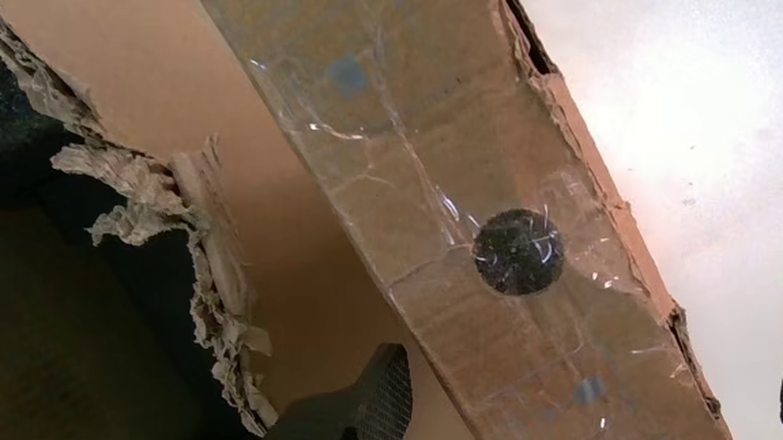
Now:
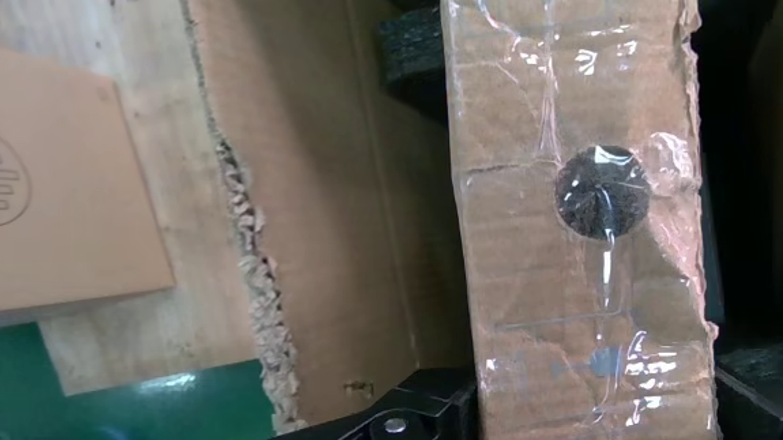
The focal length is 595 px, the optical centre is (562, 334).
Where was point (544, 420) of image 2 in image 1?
moved
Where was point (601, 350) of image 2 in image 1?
moved
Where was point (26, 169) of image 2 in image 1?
out of view
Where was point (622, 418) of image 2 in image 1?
moved
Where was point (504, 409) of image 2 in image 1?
moved
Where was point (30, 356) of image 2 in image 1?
out of view
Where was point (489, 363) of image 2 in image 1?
moved
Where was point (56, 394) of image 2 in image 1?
out of view
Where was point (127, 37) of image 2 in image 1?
out of view
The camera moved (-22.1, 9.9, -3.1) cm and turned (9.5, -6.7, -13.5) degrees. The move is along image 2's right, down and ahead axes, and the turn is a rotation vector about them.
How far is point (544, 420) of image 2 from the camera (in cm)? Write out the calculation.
Same point in image 1: it moved, so can't triangulate
Depth by eye ≈ 13.1 cm
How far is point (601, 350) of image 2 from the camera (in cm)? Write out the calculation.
Same point in image 1: it moved, so can't triangulate
Depth by eye ≈ 13.0 cm
